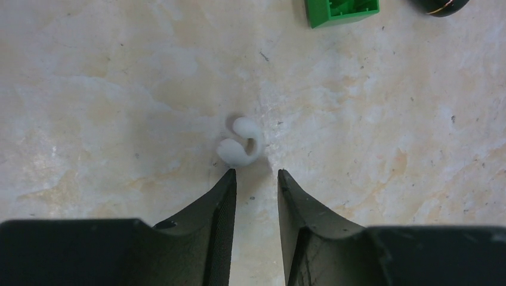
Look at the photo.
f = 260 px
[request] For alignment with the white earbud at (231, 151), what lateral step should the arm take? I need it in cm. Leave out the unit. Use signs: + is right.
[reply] -1.5
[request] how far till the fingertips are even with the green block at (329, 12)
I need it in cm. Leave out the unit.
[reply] 5.2
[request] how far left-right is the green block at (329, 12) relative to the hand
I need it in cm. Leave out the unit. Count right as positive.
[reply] 3.6
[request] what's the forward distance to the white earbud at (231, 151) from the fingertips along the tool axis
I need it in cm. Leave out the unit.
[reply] 1.2
